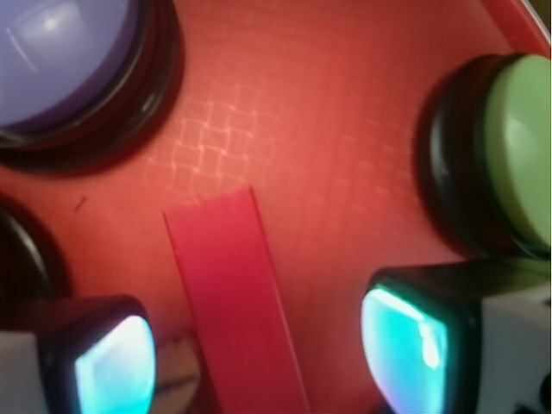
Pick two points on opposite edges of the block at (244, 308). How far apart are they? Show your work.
Actual size ~ 2.7 cm
Edge pixels: (195, 321), (280, 299)
Size in pixels = sqrt((280 - 195)**2 + (321 - 299)**2) = 88 px
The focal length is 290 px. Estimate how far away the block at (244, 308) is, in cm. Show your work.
Distance = focal length * actual size / size in pixels = 290 * 2.7 / 88 = 8.9 cm
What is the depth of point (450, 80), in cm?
10.2
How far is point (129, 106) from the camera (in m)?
0.086
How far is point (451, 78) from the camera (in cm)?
10.2
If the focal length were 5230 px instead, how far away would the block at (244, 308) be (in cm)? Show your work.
Distance = focal length * actual size / size in pixels = 5230 * 2.7 / 88 = 160.5 cm
